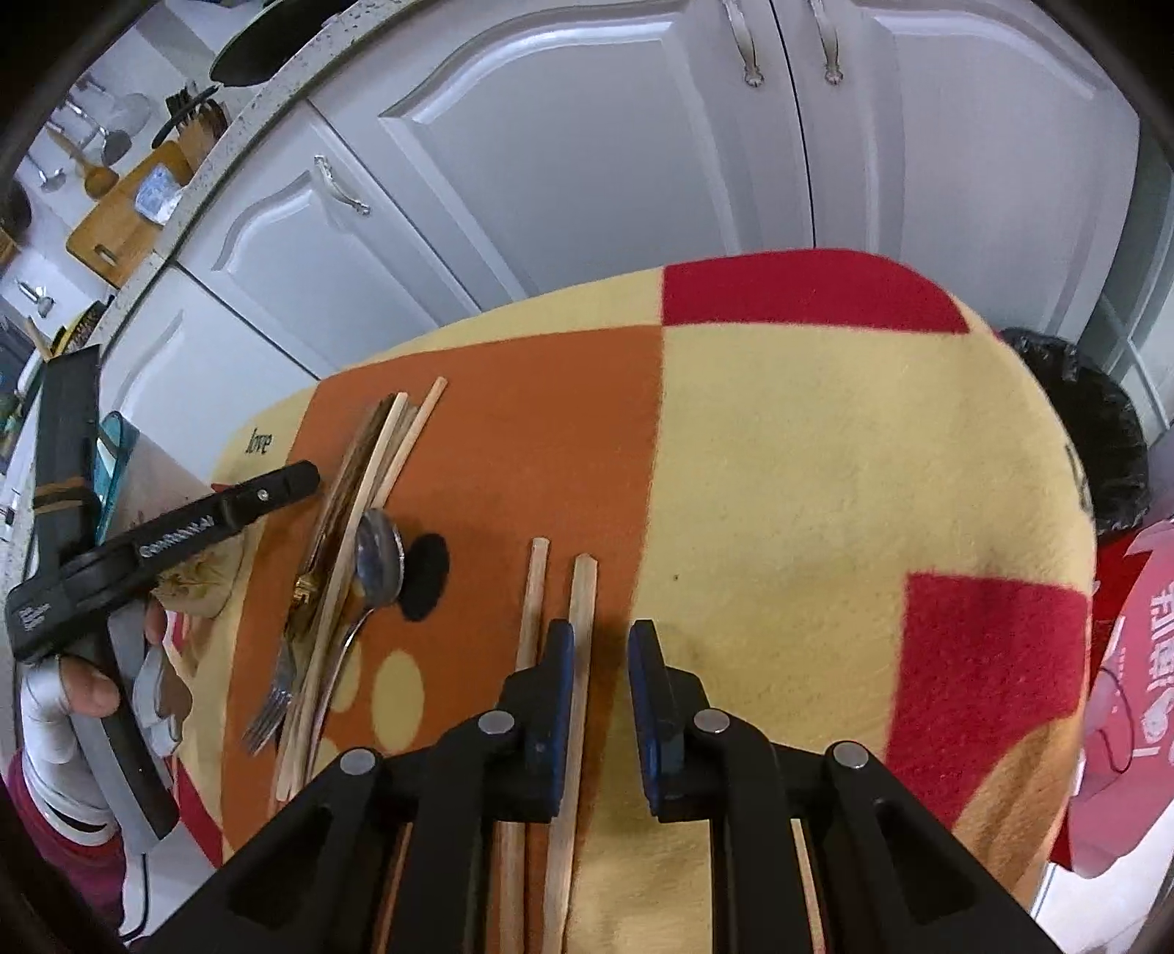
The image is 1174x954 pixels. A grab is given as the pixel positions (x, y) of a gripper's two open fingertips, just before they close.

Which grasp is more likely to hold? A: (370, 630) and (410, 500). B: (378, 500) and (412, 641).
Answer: A

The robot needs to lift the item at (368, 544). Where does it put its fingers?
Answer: [[382, 641], [401, 492]]

